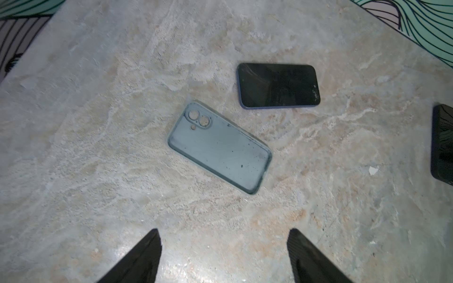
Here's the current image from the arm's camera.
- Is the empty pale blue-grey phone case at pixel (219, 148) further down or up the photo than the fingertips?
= Up.
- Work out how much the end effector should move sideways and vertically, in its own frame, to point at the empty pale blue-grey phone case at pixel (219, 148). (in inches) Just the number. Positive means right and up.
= [-0.1, -0.9]
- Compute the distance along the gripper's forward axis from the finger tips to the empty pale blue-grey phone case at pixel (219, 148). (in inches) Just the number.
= 5.9
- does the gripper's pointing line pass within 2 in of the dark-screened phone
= Nope.
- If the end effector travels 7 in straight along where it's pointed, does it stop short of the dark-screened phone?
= Yep.
